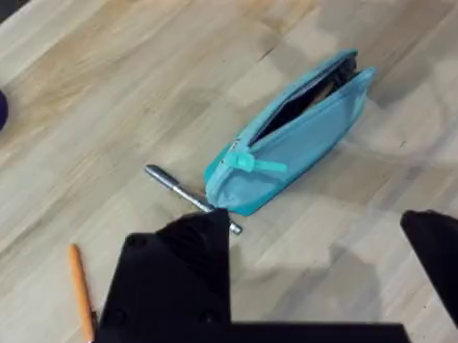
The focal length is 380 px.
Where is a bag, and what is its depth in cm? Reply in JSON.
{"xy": [301, 125], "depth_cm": 37.7}
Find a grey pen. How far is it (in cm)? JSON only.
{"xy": [164, 178], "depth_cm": 45.7}
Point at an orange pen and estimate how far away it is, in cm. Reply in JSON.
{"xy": [74, 254], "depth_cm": 44.6}
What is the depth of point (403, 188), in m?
0.449
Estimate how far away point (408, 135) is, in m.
0.466
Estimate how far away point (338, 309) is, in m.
0.417
